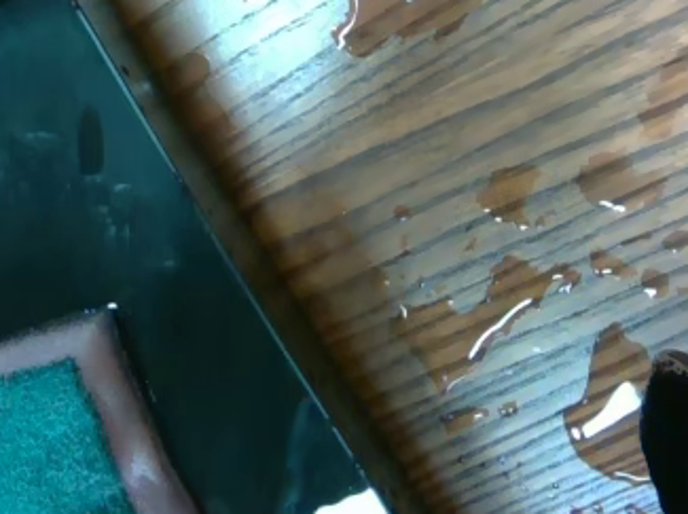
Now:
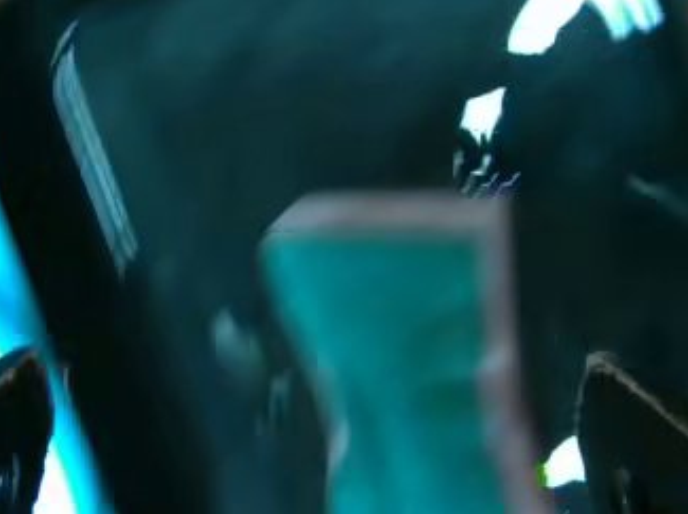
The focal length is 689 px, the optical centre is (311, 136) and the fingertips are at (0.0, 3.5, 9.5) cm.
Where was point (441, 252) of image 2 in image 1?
[55, 386]
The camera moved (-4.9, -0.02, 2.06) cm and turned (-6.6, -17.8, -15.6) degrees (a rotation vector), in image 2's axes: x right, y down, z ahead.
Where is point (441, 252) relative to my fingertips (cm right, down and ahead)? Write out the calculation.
In image 1: (55, 386)
Lens distortion: small
Without the rotation = (55, 386) rotated by (6.6, 17.8, 15.6) degrees = (241, 243)
Disparity in x = 241 - 441 = -200 px
Pixels from centre = 241 - 311 = -70 px
Depth = (focal length * move right - pixels from centre * move ahead) / disparity = (689 * (-4.9) - (-70) * 2.06) / (-200) = (-3376.1 - (-144.2)) / (-200) = -3231.9 / (-200) = 16.2 cm
Right of the camera = (x - centre x) * depth / focal length = (441 - 311) * 16.2 / 689 = 3.1 cm
Down from the camera = (y - centre y) * depth / focal length = (252 - 136) * 16.2 / 689 = 2.7 cm
From the fingertips = (right, down, depth) - fingertips = (3.1, 2.7, 16.2) - (0.0, 3.5, 9.5) = (3.1, -0.8, 6.7) cm
Would closing now pinch that exact spot? no
